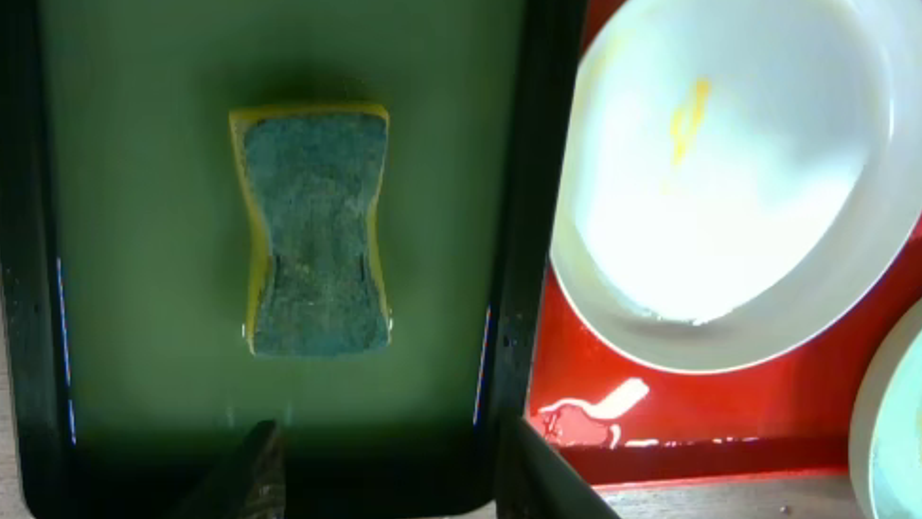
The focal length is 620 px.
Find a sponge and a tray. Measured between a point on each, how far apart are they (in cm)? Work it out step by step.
Sponge: at (307, 146), depth ≈ 21.1 cm
Tray: at (644, 425), depth ≈ 30.9 cm
Difference in the image plane ≈ 20.0 cm
Depth difference = 30.9 - 21.1 = 9.8 cm
Straight-line distance = √(difference in the image plane² + depth difference²) = √(20.0² + 9.8²) = 22.3 cm
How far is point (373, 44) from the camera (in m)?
0.23
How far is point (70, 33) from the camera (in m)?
0.21
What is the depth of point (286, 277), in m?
0.23
